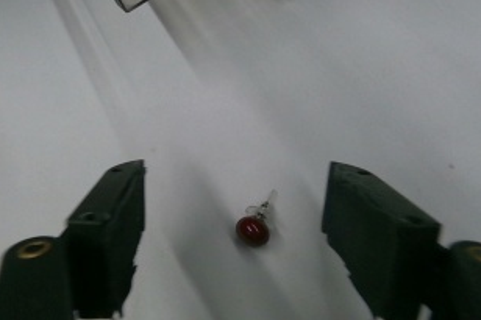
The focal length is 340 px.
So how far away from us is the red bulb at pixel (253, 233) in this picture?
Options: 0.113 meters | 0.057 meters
0.113 meters
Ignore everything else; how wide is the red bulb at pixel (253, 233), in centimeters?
1.1 centimeters.
